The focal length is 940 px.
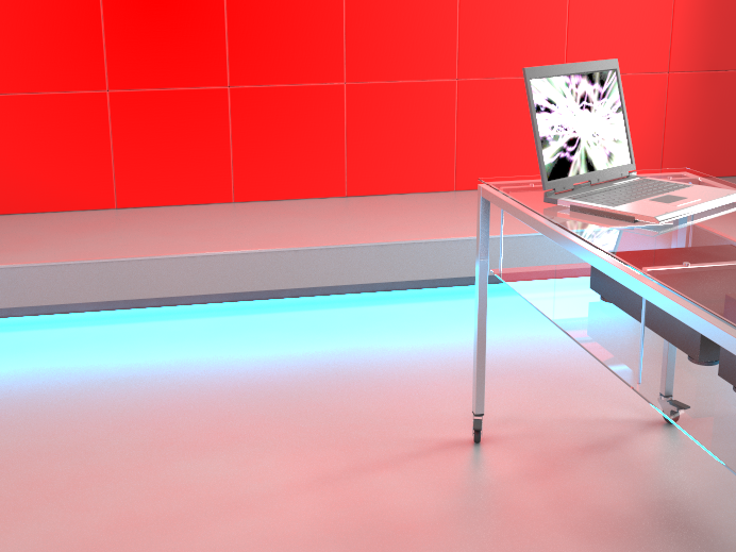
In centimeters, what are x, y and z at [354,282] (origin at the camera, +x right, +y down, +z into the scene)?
(-5, 2, 344)

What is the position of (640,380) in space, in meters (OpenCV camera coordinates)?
(0.47, 0.18, 1.65)

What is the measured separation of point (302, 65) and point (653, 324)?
2.48 metres

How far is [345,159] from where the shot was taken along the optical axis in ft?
13.5

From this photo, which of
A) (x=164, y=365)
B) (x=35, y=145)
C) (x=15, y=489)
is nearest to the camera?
(x=15, y=489)

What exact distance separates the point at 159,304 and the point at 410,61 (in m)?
1.52

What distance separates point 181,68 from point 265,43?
14.4 inches

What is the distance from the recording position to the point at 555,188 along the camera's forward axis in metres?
2.02

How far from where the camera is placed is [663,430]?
255cm

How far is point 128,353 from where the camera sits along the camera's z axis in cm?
306

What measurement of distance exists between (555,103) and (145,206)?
93.6 inches

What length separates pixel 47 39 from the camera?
371 cm

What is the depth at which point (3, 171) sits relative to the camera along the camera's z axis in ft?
12.5

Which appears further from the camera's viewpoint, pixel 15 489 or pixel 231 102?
pixel 231 102

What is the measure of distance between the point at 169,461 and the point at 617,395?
128 centimetres

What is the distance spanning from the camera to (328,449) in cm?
244

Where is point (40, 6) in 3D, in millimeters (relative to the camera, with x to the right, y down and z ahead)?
(-1306, -1074, 3672)

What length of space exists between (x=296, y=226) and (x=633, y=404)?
4.97ft

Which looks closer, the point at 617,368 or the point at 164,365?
the point at 617,368

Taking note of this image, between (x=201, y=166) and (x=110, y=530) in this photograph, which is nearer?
(x=110, y=530)

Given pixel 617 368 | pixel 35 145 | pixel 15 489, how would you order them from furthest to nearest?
pixel 35 145 > pixel 15 489 > pixel 617 368

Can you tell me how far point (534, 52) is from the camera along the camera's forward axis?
4.17 meters

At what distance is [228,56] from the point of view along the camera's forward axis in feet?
12.7
